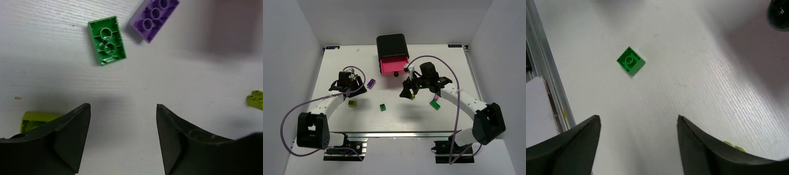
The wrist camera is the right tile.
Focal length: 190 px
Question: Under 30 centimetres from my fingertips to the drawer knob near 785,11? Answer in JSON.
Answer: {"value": true}

